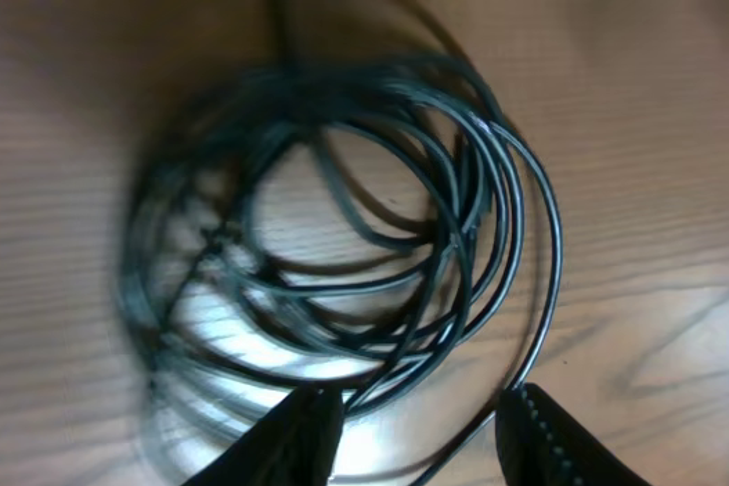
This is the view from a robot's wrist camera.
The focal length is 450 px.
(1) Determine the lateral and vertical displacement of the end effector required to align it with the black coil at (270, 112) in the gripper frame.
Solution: 5.0 centimetres left / 4.7 centimetres up
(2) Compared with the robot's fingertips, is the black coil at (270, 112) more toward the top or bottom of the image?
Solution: top
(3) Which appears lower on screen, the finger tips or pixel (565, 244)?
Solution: the finger tips
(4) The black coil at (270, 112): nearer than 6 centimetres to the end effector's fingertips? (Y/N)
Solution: N
